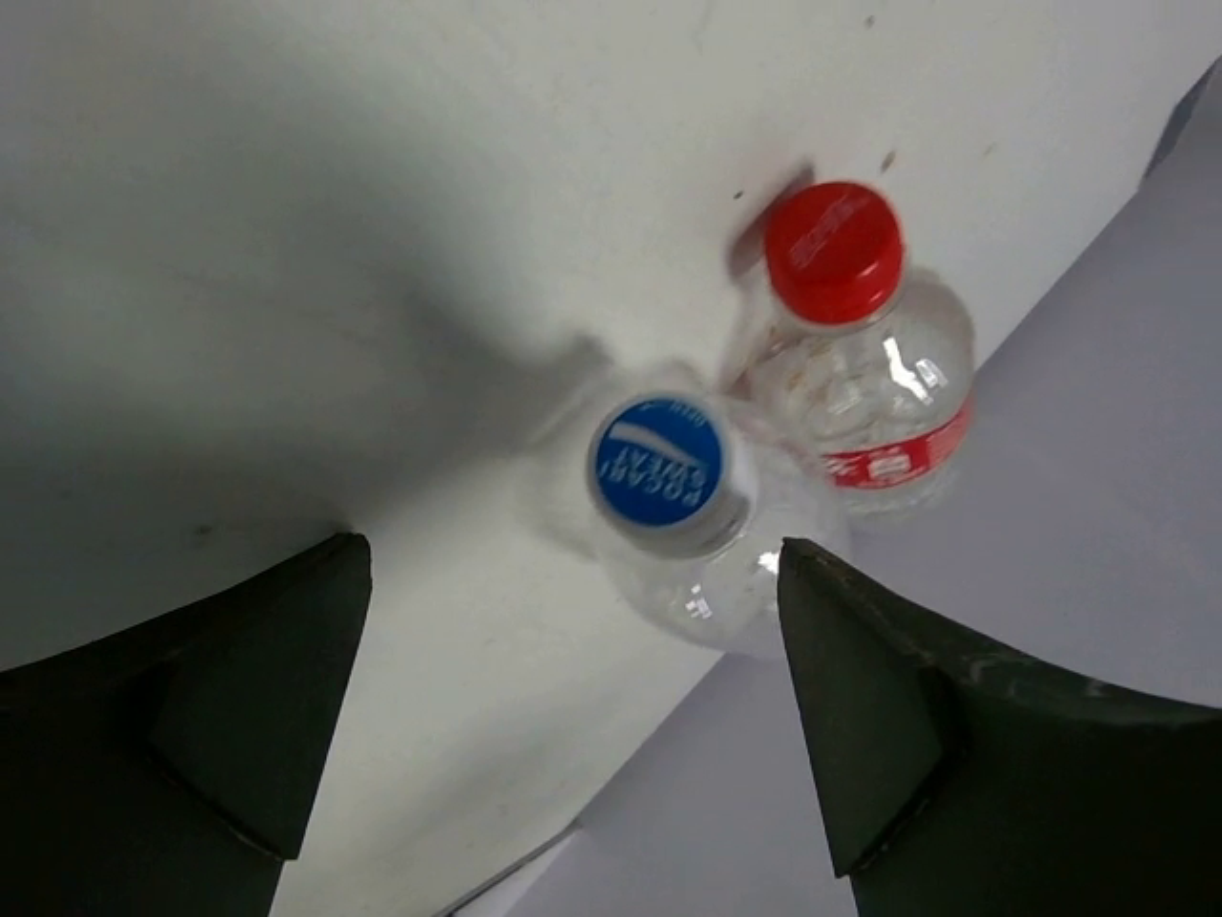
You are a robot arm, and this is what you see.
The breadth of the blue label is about 0.024 metres.
